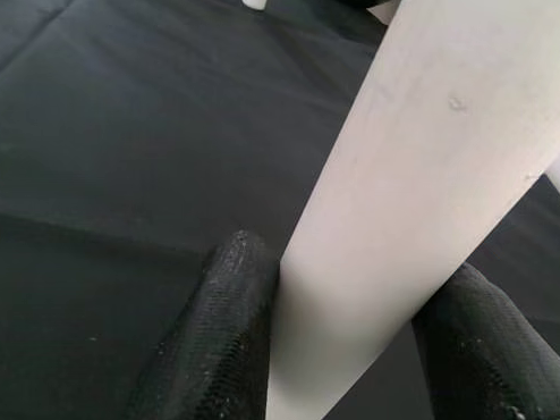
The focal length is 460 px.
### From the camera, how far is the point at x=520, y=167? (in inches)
2.4

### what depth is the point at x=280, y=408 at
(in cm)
10.2

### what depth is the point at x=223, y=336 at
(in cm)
6.4

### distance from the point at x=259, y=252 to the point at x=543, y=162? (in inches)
1.9

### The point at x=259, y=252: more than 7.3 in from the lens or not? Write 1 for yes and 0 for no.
0

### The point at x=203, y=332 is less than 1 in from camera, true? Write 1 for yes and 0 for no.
0

